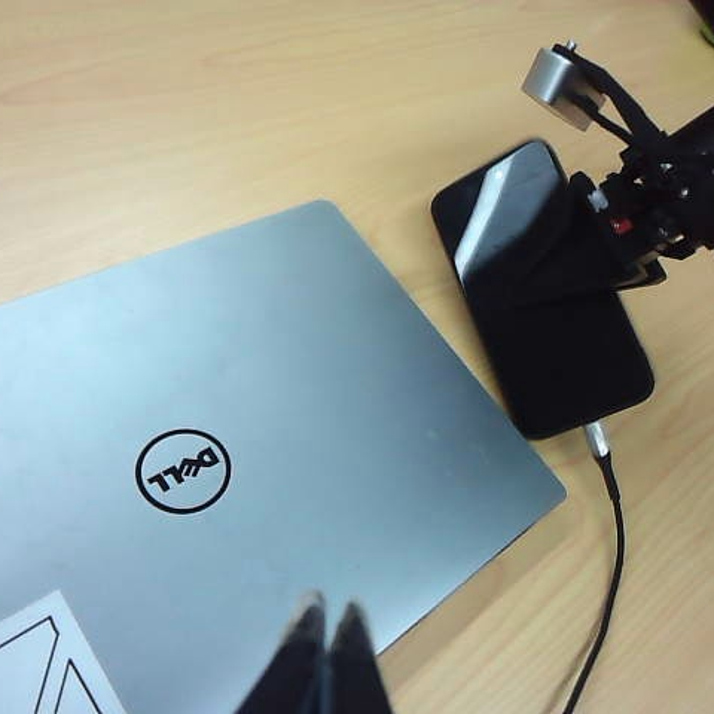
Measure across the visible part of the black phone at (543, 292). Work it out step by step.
True size ≈ 16.3 cm
Edges: (491, 161), (594, 419)
Size in pixels = √((594 − 491)² + (419 − 161)²) = 278 px
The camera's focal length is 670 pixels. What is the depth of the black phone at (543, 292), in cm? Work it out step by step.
Depth = focal length × true size ÷ size in pixels = 670 × 16.3 ÷ 278 = 39.3 cm
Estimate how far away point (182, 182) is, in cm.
41.6
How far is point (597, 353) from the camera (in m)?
0.365
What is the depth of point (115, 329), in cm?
32.6
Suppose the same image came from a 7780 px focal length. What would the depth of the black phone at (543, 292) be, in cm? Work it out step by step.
Depth = focal length × true size ÷ size in pixels = 7780 × 16.3 ÷ 278 = 456.2 cm
